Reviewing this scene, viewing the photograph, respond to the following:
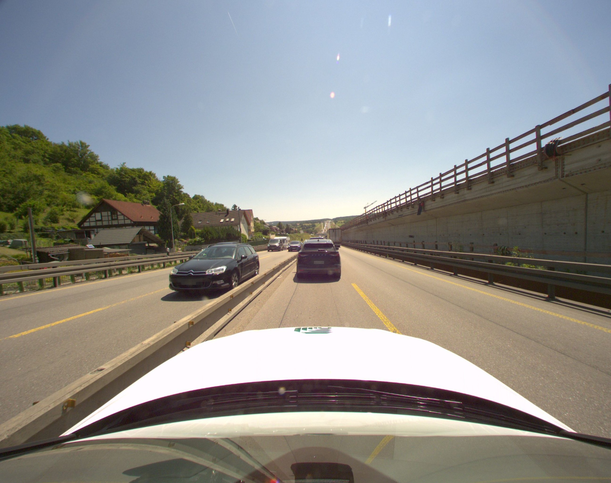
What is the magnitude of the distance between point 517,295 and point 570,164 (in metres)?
5.66

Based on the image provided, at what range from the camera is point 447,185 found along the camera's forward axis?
14.8 metres

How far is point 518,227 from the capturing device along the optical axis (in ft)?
36.6

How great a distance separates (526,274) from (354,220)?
155 ft

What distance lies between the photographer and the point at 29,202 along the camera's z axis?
118 feet

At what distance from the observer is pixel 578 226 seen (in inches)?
341

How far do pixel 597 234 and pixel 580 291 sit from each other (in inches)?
170

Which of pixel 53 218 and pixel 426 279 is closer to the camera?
pixel 426 279

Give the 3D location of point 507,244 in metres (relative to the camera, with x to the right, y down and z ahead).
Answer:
(10.28, 0.21, 11.86)

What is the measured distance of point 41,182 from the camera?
4372cm

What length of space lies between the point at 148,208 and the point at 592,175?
5779cm

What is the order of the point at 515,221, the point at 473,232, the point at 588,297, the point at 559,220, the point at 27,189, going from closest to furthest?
the point at 588,297 < the point at 559,220 < the point at 515,221 < the point at 473,232 < the point at 27,189

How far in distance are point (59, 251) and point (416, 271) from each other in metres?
30.6

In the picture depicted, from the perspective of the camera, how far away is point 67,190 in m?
53.7

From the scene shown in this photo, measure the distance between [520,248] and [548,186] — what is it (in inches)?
100

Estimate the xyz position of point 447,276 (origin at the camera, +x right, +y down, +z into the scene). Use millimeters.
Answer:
(5578, 1439, 9253)

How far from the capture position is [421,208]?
1823cm

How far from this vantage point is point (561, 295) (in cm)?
623

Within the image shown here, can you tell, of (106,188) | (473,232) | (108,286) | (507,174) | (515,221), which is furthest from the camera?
(106,188)

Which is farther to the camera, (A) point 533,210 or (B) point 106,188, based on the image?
(B) point 106,188

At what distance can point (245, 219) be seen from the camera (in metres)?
74.0

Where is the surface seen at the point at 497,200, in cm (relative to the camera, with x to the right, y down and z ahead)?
(952, -201, 1159)

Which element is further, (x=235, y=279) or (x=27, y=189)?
(x=27, y=189)
